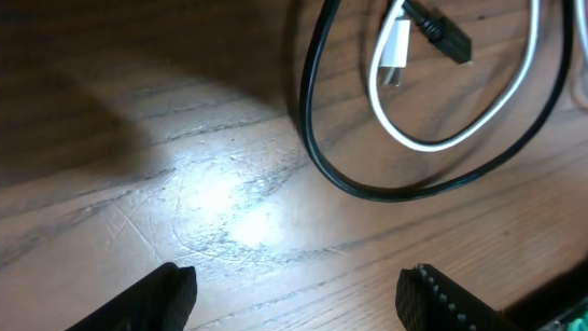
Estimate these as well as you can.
Distance of pixel column 227, row 321 relative to pixel column 527, row 221? Answer in centimeters. Tell me briefly. -> I get 19.5 cm.
Is pixel column 325, row 83 further away from the camera than pixel column 227, row 321? Return a boolean. -> false
Depth comparison between pixel column 414, row 143 and pixel column 560, row 73: which is farther? Tell me briefly. -> Pixel column 560, row 73 sits farther back.
Compute the depth of pixel column 99, row 87 in camera coordinates. Answer in centimeters. Tell me briefly. -> It's roughly 10.4 cm from the lens.
Could you estimate how much farther pixel column 527, row 221 is from the camera than pixel column 257, row 259? Answer in centimeters. Tell me briefly. -> The gap is 7.2 cm.
